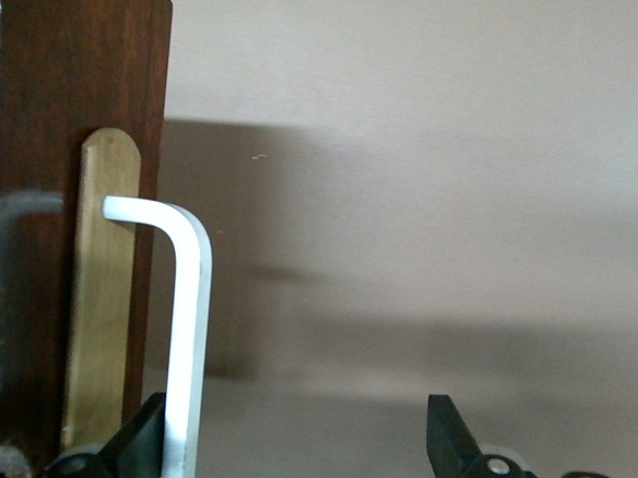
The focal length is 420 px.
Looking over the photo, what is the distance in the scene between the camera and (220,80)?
281 mm

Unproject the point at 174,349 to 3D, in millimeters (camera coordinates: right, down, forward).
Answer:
(-44, 34, 131)

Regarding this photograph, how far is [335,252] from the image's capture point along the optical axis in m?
0.28

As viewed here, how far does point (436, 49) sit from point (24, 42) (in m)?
0.23

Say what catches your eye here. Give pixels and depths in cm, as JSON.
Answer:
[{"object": "handle", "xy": [188, 327], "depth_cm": 12.9}]

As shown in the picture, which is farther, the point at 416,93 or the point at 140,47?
the point at 416,93

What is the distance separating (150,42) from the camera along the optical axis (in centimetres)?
16.5

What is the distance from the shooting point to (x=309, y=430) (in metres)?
0.28

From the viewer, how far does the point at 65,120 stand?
127 millimetres

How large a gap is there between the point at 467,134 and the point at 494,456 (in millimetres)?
206

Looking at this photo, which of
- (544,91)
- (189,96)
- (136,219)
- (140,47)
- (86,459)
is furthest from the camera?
(189,96)

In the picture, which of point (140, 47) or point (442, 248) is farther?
point (442, 248)

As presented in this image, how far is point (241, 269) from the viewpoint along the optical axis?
28.3 centimetres

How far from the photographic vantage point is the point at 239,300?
283 millimetres

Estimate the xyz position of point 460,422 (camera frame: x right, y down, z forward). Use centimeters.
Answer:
(4.2, 5.5, 12.3)

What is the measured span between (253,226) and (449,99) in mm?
149

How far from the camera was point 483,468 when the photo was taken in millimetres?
101

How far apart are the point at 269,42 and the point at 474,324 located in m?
0.23
